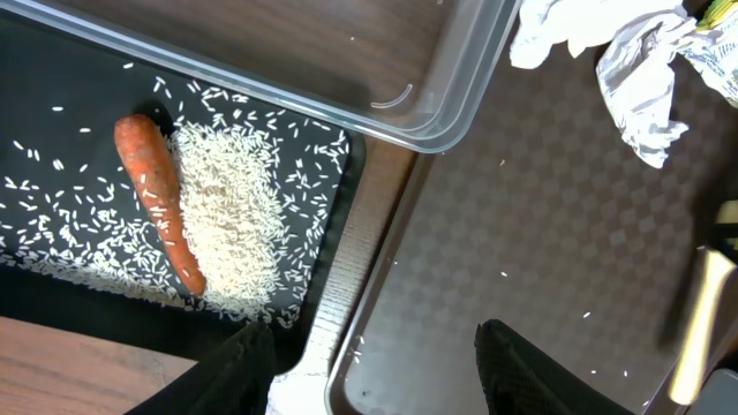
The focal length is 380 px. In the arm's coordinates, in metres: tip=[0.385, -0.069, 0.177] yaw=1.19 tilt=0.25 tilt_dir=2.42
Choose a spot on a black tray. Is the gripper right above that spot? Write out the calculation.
Black tray: pixel (47, 301)
Spot straight below the gripper: (348, 200)
Error right in the picture: about -0.209 m
Error up in the picture: about -0.069 m
Picture right, in the arm's axes = (cos(yaw), sin(yaw)) = (cos(1.19), sin(1.19)) = (0.372, 0.928)
Picture up, in the arm's axes = (-sin(yaw), cos(yaw)) = (-0.928, 0.372)
Move = error right * picture right + error up * picture up = -0.209 * (0.372, 0.928) + (-0.069) * (-0.928, 0.372) = (-0.014, -0.220) m
Goal = tip + move = (0.385, -0.069) + (-0.014, -0.220) = (0.371, -0.289) m
Length of the move = sqrt((-0.014)^2 + (-0.220)^2) = 0.220 m
Lined up (within 0.02 m)? 0.220 >= 0.02, so no
